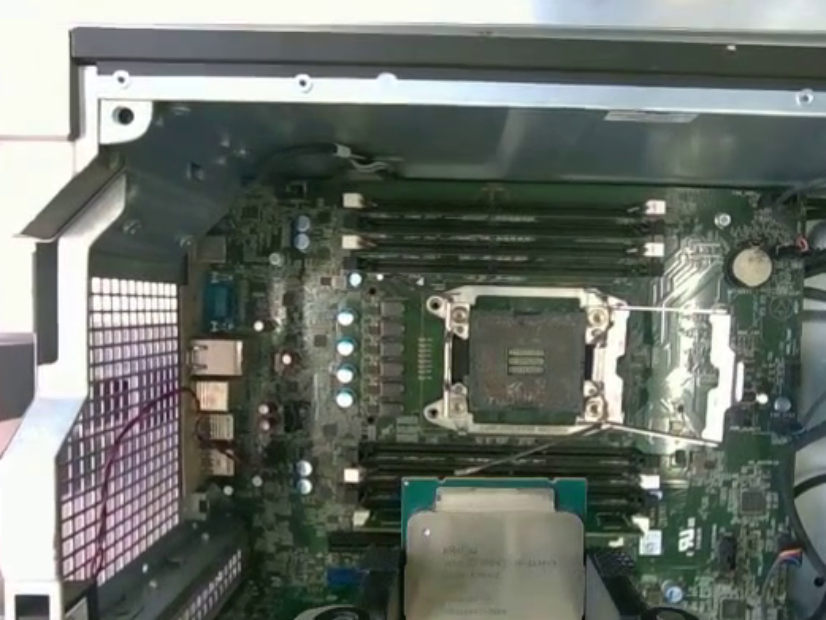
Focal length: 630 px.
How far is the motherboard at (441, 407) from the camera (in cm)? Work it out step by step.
Real size ≈ 30.2 cm
Opposite edges: (199, 403), (794, 413)
Size in pixels = √((794 - 199)² + (413 - 403)²) = 595 px
Depth = focal length × real size / size in pixels = 630 × 30.2 / 595 = 32.0 cm
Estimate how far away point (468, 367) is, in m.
0.325
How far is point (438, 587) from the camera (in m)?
0.147
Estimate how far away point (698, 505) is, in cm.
33.1
